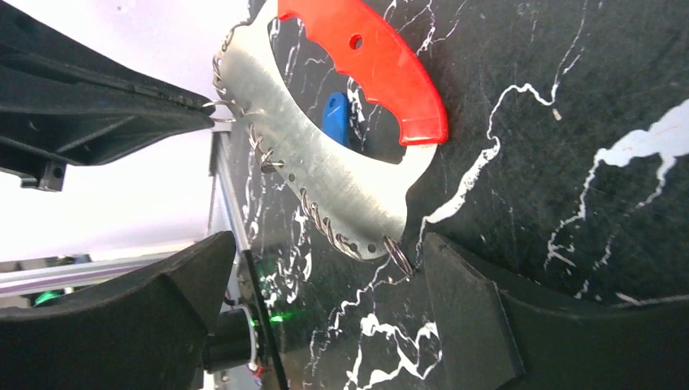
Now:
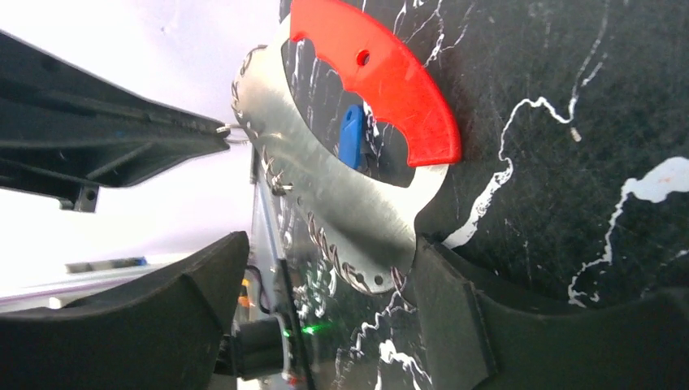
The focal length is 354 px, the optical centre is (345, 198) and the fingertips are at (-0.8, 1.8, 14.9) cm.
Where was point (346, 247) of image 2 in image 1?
[339, 219]
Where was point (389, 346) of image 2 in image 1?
[372, 319]
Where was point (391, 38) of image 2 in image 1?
[384, 25]
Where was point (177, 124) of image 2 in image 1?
[163, 98]
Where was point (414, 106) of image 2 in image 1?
[406, 90]
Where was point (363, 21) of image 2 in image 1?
[358, 6]
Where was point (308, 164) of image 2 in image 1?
[299, 142]
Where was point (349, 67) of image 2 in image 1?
[341, 50]
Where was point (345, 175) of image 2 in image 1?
[338, 152]
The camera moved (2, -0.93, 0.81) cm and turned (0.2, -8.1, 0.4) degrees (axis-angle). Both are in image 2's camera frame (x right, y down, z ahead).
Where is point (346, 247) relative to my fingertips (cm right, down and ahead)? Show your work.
Same point in image 1: (339, 219)
Lens distortion: small
With the camera's turn undone = (339, 219) rotated by (-0.2, 8.1, -0.4) degrees = (389, 220)
Shift in x = 389 - 346 = 43 px
Pixels from centre = 389 - 345 = 44 px
Depth = (focal length * move right - pixels from centre * move ahead) / shift = (354 * 2 - 44 * 0.81) / 43 = (708 - 35.64) / 43 = 672.36 / 43 = 15.6 cm
Right of the camera = (x - centre x) * depth / focal length = (346 - 345) * 15.6 / 354 = 0.0 cm
Down from the camera = (y - centre y) * depth / focal length = (247 - 198) * 15.6 / 354 = 2.2 cm
Offset = (right, down, depth) - fingertips = (0.0, 2.2, 15.6) - (-0.8, 1.8, 14.9) = (0.8, 0.4, 0.7) cm
Is that point where the fingertips would close? yes
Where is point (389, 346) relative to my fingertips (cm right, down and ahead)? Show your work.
Same point in image 1: (372, 319)
Lens distortion: small
With the camera's turn undone = (372, 319) rotated by (-0.2, 8.1, -0.4) degrees = (424, 323)
Shift in x = 424 - 389 = 35 px
Pixels from centre = 424 - 345 = 79 px
Depth = (focal length * move right - pixels from centre * move ahead) / shift = (354 * 2 - 79 * 0.81) / 35 = (708 - 63.99) / 35 = 644.01 / 35 = 18.4 cm
Right of the camera = (x - centre x) * depth / focal length = (389 - 345) * 18.4 / 354 = 2.3 cm
Down from the camera = (y - centre y) * depth / focal length = (346 - 198) * 18.4 / 354 = 7.7 cm
Offset = (right, down, depth) - fingertips = (2.3, 7.7, 18.4) - (-0.8, 1.8, 14.9) = (3.1, 5.9, 3.5) cm
Is that point where the fingertips would close? no
